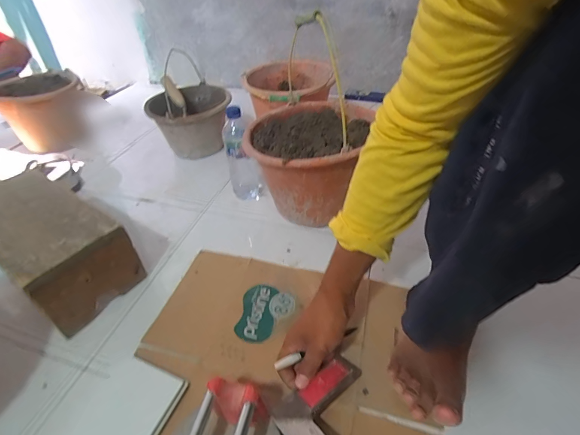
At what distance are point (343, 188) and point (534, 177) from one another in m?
0.43

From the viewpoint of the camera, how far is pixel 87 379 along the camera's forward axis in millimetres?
508

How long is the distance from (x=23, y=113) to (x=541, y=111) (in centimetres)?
121.0

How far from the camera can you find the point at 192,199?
0.85m

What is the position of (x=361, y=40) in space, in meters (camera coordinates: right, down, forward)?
(0.253, -0.631, 1.202)

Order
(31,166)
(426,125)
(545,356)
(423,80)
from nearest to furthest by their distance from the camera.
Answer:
(423,80), (426,125), (545,356), (31,166)

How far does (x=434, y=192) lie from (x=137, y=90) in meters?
1.53

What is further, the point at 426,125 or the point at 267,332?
the point at 267,332

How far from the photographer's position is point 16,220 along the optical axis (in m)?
0.58

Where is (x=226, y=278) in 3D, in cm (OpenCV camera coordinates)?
(-12.4, 11.9, 64.7)

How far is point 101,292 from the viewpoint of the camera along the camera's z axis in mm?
568

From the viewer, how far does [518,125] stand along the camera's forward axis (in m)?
0.24

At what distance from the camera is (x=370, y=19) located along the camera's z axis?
1.16 meters

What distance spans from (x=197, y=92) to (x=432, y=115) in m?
0.91

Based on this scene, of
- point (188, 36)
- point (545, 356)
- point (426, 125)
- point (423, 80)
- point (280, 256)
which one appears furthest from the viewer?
point (188, 36)

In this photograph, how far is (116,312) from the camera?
1.964ft

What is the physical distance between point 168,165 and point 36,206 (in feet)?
1.37

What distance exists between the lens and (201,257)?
2.242 feet

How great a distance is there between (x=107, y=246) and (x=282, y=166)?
32.8 centimetres

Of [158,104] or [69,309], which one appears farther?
[158,104]

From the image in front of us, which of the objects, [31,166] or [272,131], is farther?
[31,166]

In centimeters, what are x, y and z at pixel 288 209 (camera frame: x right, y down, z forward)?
(-0.3, -1.6, 72.7)

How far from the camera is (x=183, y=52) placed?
1.38m
